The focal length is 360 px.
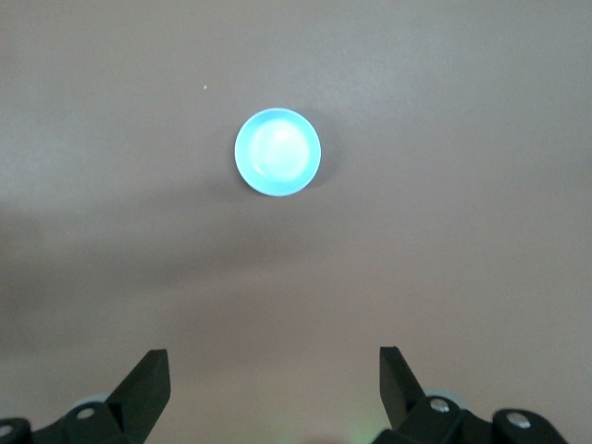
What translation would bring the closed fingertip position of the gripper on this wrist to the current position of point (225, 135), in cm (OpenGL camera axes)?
(-9.8, 19.1, -36.8)

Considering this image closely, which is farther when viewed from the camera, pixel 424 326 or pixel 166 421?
pixel 166 421

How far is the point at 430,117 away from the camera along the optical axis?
527 mm

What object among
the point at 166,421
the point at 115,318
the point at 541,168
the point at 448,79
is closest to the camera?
the point at 448,79

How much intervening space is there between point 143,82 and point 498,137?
0.528 meters

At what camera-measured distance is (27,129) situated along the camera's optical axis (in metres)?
0.527

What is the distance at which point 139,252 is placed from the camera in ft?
1.895

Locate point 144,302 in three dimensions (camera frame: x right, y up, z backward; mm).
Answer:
(-259, -133, -601)

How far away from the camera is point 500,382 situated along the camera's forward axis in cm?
64.8

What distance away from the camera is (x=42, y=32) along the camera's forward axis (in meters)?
0.492

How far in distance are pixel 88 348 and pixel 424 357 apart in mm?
593

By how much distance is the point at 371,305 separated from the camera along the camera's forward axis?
606 millimetres

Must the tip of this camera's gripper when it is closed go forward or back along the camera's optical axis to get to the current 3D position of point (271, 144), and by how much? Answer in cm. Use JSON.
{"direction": "forward", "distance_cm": 36.5}

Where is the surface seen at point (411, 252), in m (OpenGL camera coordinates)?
(0.183, -0.048, -0.582)

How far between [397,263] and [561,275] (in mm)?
279

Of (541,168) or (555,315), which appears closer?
(541,168)

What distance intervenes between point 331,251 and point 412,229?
133mm

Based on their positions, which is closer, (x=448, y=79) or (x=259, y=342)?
(x=448, y=79)

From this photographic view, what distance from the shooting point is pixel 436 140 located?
1.757 feet

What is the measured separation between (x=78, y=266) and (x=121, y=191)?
154 millimetres

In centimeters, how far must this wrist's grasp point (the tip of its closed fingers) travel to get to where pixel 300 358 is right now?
50.1

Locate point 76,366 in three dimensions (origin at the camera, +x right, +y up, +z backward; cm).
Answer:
(-39.7, -25.6, -63.3)

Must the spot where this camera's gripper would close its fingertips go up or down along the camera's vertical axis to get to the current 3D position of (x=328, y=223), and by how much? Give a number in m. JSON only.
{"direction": "up", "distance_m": 0.060}

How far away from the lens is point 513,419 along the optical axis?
0.095 m

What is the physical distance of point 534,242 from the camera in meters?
0.579

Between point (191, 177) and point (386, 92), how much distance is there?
31.5 centimetres

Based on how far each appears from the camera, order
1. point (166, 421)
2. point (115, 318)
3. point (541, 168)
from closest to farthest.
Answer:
point (541, 168), point (115, 318), point (166, 421)
